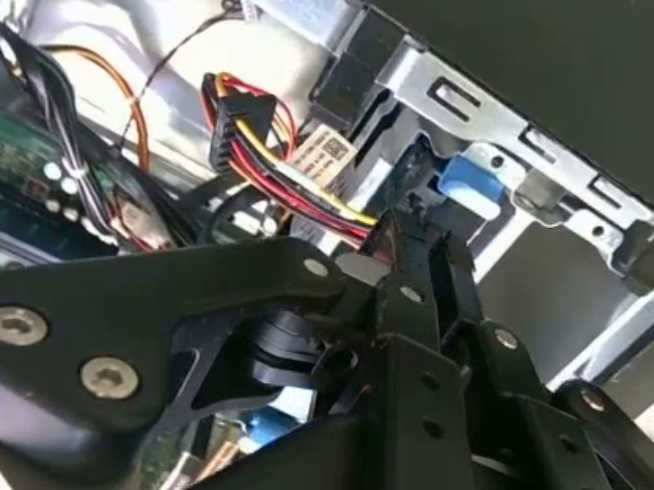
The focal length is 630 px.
<question>The point at <99, 62> or the point at <571, 330>: which one is farther away from the camera?</question>
<answer>the point at <99, 62></answer>
<question>Does the gap between the lens and the point at <132, 473> exceed 100 millimeters?</question>
<answer>no</answer>
<question>From this vantage point, how far off is the point at <290, 201>, in mm? No need to be exact.</question>
<answer>179 millimeters</answer>
<question>From the camera, how far is the point at <554, 318>, in mm? No need to be exact.</question>
<answer>220 millimeters</answer>
<question>What distance separates the point at <584, 222> from the camera, in mm? No need to be exact.</question>
<answer>163 millimeters</answer>
<question>Camera-to-point at <62, 278> range, in mm? No need to be exact.</question>
<answer>82 millimeters</answer>
<question>How much is the distance from the point at <132, 473> to the point at <62, 278>, in mm? No need to be exact.</question>
<answer>27 millimeters</answer>
